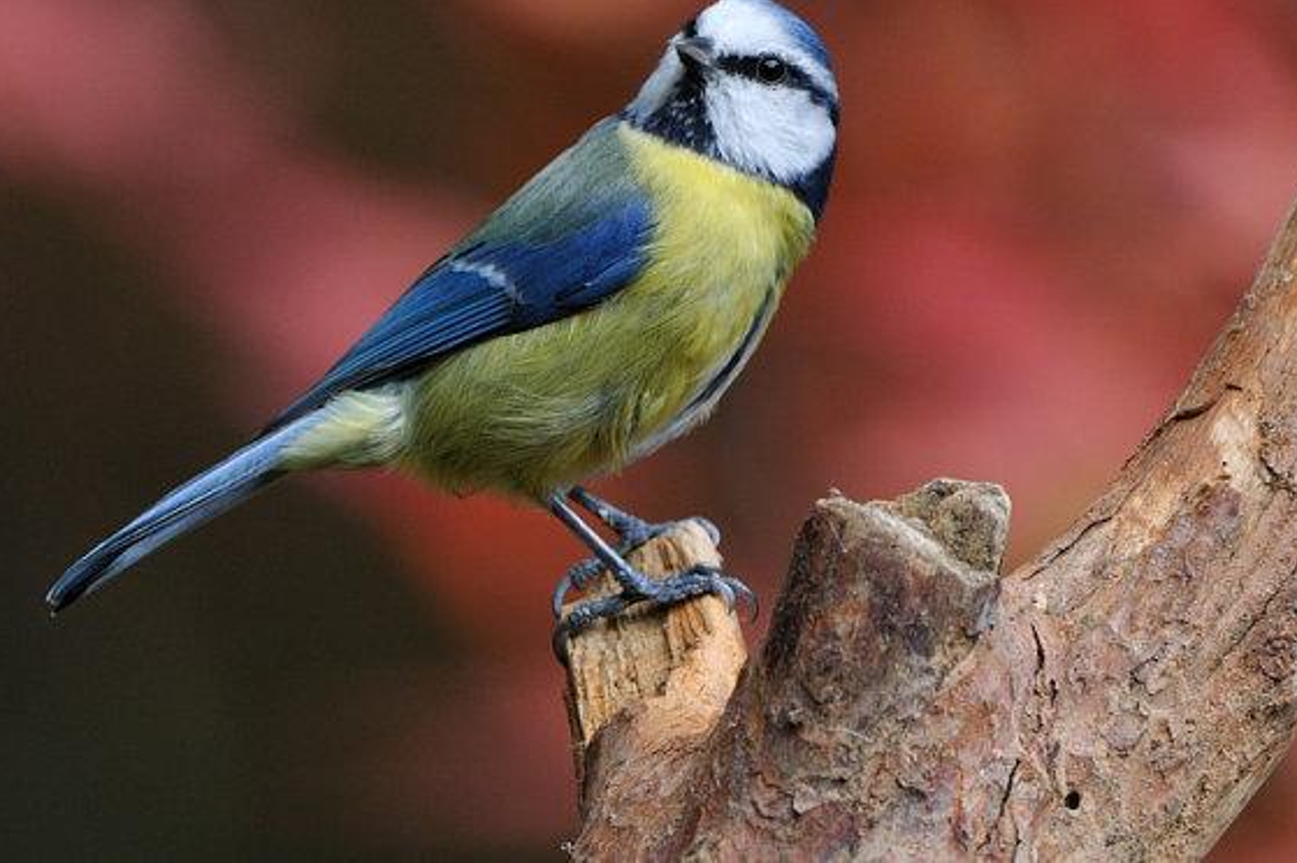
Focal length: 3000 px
**Estimate how far from the lens the spot at (873, 247) is.**
roughly 36.0 cm

**The blue tit is how far from the camera?**
roughly 35.1 cm

**I'd like the distance from the camera to the spot at (295, 339).**
roughly 36.0 cm

**Estimate how far from the lens the spot at (388, 200) is.**
roughly 37.3 cm

**Camera distance of the spot at (49, 89)?**
roughly 35.7 cm

